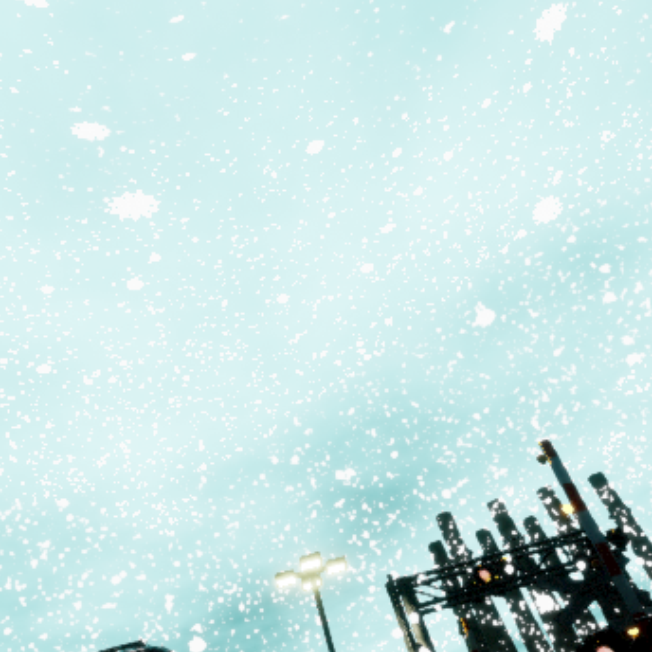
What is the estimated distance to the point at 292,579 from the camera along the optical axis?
2060 centimetres

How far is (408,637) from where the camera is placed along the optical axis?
19441 mm

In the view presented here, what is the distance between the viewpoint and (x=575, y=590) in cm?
1134

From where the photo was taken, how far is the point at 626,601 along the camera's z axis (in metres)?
11.1

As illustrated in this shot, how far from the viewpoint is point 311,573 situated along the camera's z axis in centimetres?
2073

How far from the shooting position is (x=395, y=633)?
9.78 metres

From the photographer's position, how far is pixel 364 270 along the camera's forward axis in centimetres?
806
